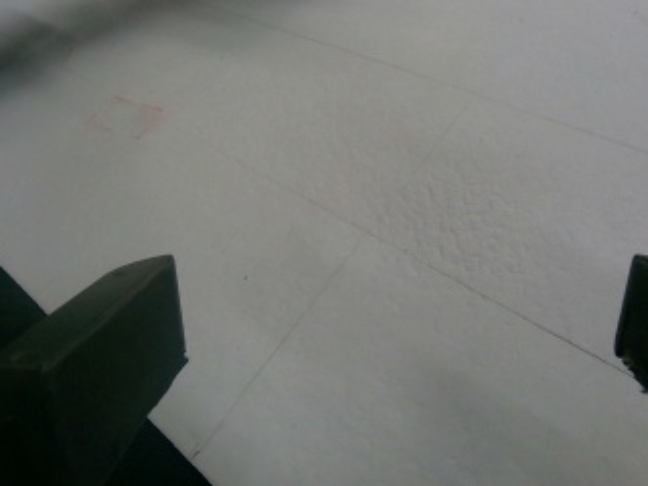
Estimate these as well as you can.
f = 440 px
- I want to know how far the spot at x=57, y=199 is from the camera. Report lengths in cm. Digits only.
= 24.5
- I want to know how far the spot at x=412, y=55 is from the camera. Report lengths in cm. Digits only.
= 23.7
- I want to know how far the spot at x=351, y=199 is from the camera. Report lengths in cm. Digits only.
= 20.0
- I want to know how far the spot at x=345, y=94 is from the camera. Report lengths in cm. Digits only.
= 23.4
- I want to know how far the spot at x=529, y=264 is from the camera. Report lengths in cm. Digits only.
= 16.6
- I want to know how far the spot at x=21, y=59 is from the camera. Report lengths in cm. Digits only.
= 32.3
